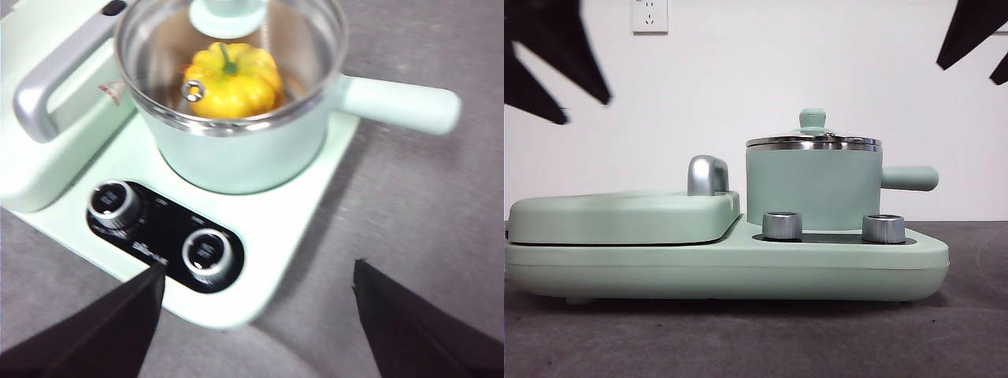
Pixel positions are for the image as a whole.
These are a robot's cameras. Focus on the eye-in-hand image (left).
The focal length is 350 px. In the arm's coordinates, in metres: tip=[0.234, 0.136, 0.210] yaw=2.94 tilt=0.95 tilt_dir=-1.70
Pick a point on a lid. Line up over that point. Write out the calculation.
Lid: pixel (227, 60)
Spot straight below the gripper: (280, 353)
Gap right in the image ≈ -0.030 m
Gap up in the image ≈ 0.192 m
Image right, in the arm's axes = (cos(yaw), sin(yaw)) = (cos(2.94), sin(2.94)) = (-0.980, 0.200)
Image up, in the arm's axes = (-sin(yaw), cos(yaw)) = (-0.200, -0.980)
Move = gap right * image right + gap up * image up = -0.030 * (-0.980, 0.200) + 0.192 * (-0.200, -0.980) = (-0.009, -0.194) m
New position = tip + move = (0.234, 0.136) + (-0.009, -0.194) = (0.225, -0.058) m
Length of the move = sqrt((-0.009)^2 + (-0.194)^2) = 0.194 m
Lined up to begin with (within 0.02 m)? 0.194 >= 0.02, so no
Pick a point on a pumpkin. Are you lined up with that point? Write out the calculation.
Pumpkin: pixel (234, 79)
Spot straight below the gripper: (280, 353)
Gap right in the image ≈ -0.026 m
Gap up in the image ≈ 0.178 m
Image right, in the arm's axes = (cos(yaw), sin(yaw)) = (cos(2.94), sin(2.94)) = (-0.980, 0.200)
Image up, in the arm's axes = (-sin(yaw), cos(yaw)) = (-0.200, -0.980)
Move = gap right * image right + gap up * image up = -0.026 * (-0.980, 0.200) + 0.178 * (-0.200, -0.980) = (-0.010, -0.180) m
New position = tip + move = (0.234, 0.136) + (-0.010, -0.180) = (0.224, -0.044) m
Length of the move = sqrt((-0.010)^2 + (-0.180)^2) = 0.180 m
Lined up (within 0.02 m)? 0.180 >= 0.02, so no
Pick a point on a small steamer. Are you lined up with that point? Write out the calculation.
Small steamer: pixel (243, 149)
Spot straight below the gripper: (280, 353)
Gap right in the image ≈ -0.016 m
Gap up in the image ≈ 0.104 m
Image right, in the arm's axes = (cos(yaw), sin(yaw)) = (cos(2.94), sin(2.94)) = (-0.980, 0.200)
Image up, in the arm's axes = (-sin(yaw), cos(yaw)) = (-0.200, -0.980)
Move = gap right * image right + gap up * image up = -0.016 * (-0.980, 0.200) + 0.104 * (-0.200, -0.980) = (-0.005, -0.105) m
New position = tip + move = (0.234, 0.136) + (-0.005, -0.105) = (0.229, 0.031) m
Length of the move = sqrt((-0.005)^2 + (-0.105)^2) = 0.105 m
Lined up (within 0.02 m)? 0.105 >= 0.02, so no
